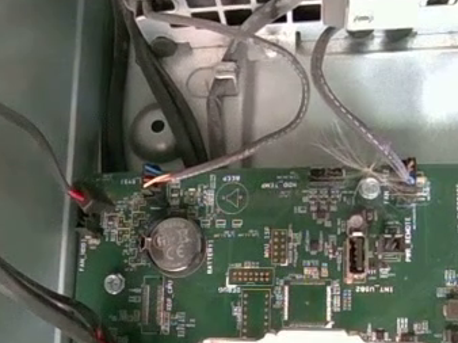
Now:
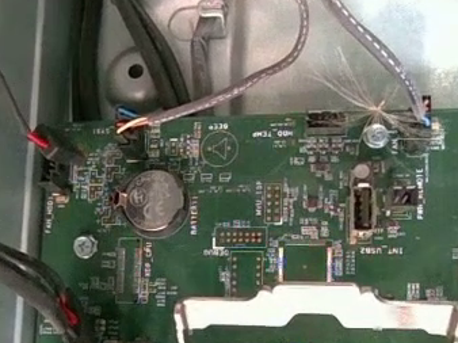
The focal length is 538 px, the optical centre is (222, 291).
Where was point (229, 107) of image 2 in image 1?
[241, 163]
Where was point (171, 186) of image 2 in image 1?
[190, 231]
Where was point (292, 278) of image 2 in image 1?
[295, 315]
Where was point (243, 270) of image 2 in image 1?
[253, 305]
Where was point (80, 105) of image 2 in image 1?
[108, 152]
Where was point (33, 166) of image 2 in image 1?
[69, 213]
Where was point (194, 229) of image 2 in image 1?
[210, 269]
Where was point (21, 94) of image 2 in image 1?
[59, 151]
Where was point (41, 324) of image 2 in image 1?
out of view
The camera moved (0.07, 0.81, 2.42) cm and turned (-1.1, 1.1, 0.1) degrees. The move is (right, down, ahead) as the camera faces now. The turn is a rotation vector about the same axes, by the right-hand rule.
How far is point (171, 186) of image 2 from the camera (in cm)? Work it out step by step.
Match in image 1: (190, 231)
Lens distortion: small
With the camera's turn undone = (190, 231) rotated by (1.1, -1.1, -0.1) degrees = (179, 220)
Shift in y = 220 − 186 = 34 px
Pixels from centre = 220 − 291 = -71 px
Depth = (focal length × move down − pixels from centre × move ahead) ÷ shift = (538 × 0.81 − (-71) × 2.42) ÷ 34 = (435.78 − (-171.82)) ÷ 34 = 607.6 ÷ 34 = 17.9 cm
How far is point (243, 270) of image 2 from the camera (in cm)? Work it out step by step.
Match in image 1: (253, 305)
Lens distortion: small
With the camera's turn undone = (253, 305) rotated by (1.1, -1.1, -0.1) degrees = (243, 295)
Shift in y = 295 − 270 = 25 px
Pixels from centre = 295 − 291 = 4 px
Depth = (focal length × move down − pixels from centre × move ahead) ÷ shift = (538 × 0.81 − 4 × 2.42) ÷ 25 = (435.78 − 9.68) ÷ 25 = 426.1 ÷ 25 = 17.0 cm
